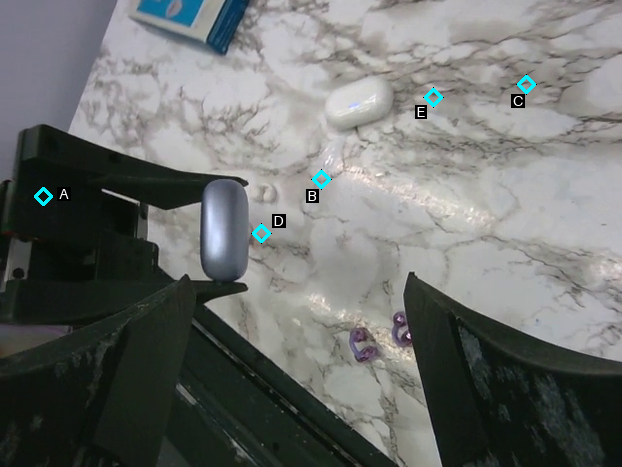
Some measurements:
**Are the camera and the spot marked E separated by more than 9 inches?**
Yes

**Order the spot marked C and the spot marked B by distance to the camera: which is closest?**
spot marked C

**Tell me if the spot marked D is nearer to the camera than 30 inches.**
Yes

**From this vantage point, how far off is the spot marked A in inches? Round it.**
8

